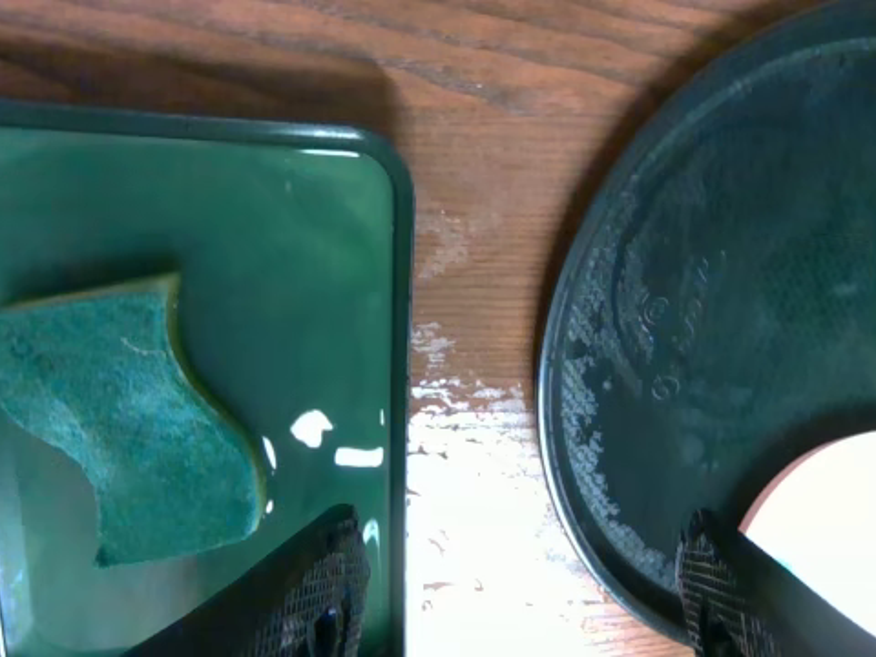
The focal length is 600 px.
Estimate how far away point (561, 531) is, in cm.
32.2
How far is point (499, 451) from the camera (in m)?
0.303
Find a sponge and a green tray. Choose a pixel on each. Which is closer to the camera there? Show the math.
Sponge: pixel (119, 411), depth ~ 22.9 cm
Green tray: pixel (345, 274), depth ~ 26.1 cm
Compare the depths: 22.9 < 26.1
Answer: sponge
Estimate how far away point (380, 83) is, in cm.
24.8
